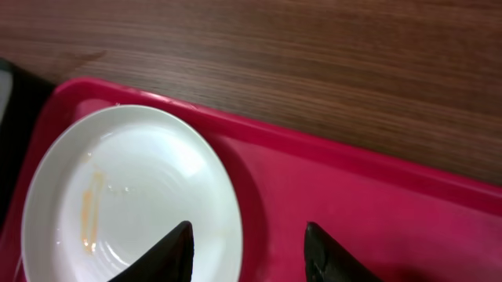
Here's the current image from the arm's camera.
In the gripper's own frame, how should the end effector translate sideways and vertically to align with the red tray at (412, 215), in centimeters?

The gripper should go 10 centimeters right and 4 centimeters down.

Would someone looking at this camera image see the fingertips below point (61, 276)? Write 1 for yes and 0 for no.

0.

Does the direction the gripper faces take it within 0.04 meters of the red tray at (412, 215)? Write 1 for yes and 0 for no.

0

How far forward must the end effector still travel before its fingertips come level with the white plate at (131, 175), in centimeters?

10 centimeters or so.

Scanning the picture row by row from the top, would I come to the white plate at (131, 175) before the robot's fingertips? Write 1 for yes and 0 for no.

1.

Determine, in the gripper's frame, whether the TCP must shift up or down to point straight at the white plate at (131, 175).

It's down in the gripper's frame.

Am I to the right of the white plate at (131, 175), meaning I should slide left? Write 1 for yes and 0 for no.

1

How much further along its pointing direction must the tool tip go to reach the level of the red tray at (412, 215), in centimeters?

Roughly 5 centimeters.

